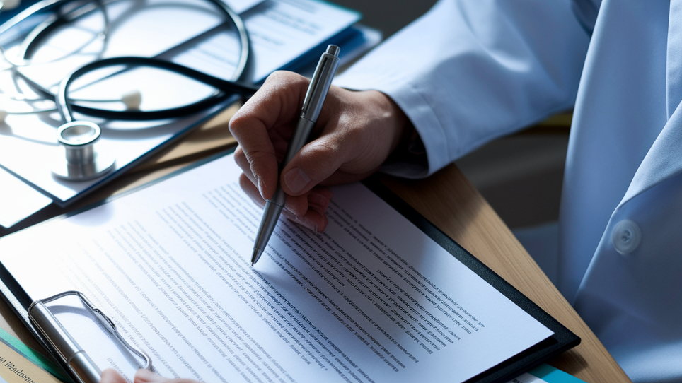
> Is the stethoscope less than 80 cm away from where the picture was taken?
Yes.
> What is the direct line distance between the silver pen at (298, 142) and the spot at (449, 272), in centimeters?
The 3D distance between the silver pen at (298, 142) and the spot at (449, 272) comes to 11.3 cm.
> Can you tell how far the silver pen at (298, 142) is from the camera, in centimeters?
The camera is separated from the silver pen at (298, 142) by 48.7 cm.
> Please tell me the depth of the spot at (267, 321) as seen from the camera. I need it in centimeters.
Along the camera's viewing axis, the spot at (267, 321) is 43.8 cm out.
> From where this photo was taken, how far away is the spot at (437, 237), in centimeters?
The distance between the lens and the spot at (437, 237) is 48.9 cm.
> Give me the range from the camera to the spot at (300, 348). I need it in centimeters.
Relative to the camera, the spot at (300, 348) sits at a depth of 42.6 cm.
> how far between the spot at (437, 237) and the stethoscope at (130, 99)
I need it in centimeters.
The real-world distance between the spot at (437, 237) and the stethoscope at (130, 99) is approximately 23.1 cm.
